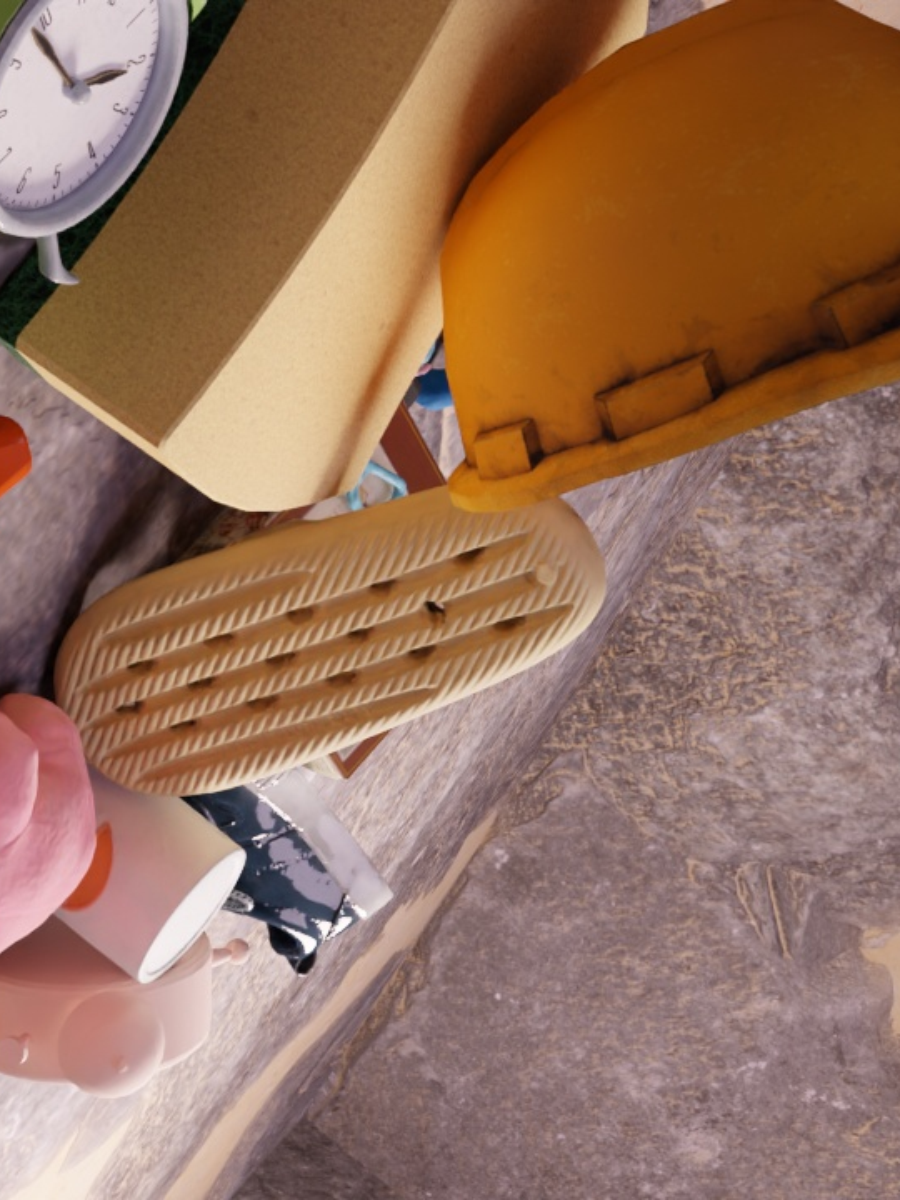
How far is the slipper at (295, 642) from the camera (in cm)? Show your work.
Edges: (76, 726), (590, 532)
Real size across the line of sight ≈ 24.1 cm
Size in pixels = sqrt((590 - 76)^2 + (726 - 532)^2) = 549 px
Focal length ≈ 1530 px
Distance from the camera = focal length * real size / size in pixels = 1530 * 24.1 / 549 = 67.2 cm
